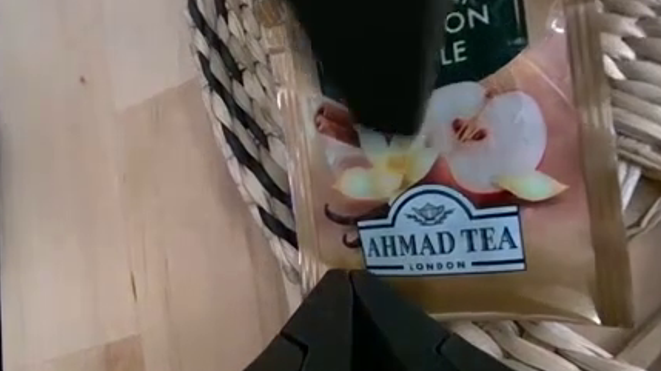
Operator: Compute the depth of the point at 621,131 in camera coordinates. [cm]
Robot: The depth is 9.1 centimeters.
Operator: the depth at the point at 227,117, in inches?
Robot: 4.5 inches from the camera.
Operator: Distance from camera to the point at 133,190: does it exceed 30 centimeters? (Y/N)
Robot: N.
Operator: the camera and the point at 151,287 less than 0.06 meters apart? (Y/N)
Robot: N.
